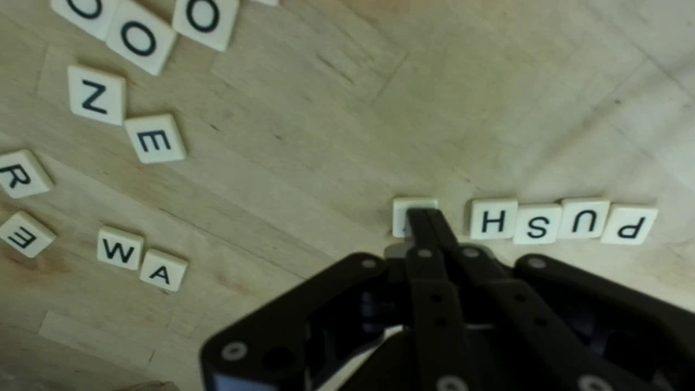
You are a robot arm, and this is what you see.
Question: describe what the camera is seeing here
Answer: A black gripper reaches over a pale wooden surface scattered with white letter tiles, some of them lined up upside down to spell PUSH.

Question: farther from camera: pixel (x=132, y=342) than the white letter tile @ (x=400, y=218)? (Y/N)
Answer: Y.

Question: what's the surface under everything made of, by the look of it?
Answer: Light-coloured wood

Question: How far away does pixel (x=536, y=208) sit from the point where this was shot?
Answer: 16.6 centimeters.

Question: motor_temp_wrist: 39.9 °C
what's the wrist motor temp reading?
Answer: 39.9 °C

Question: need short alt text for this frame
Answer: Robot gripper over scattered letter tiles

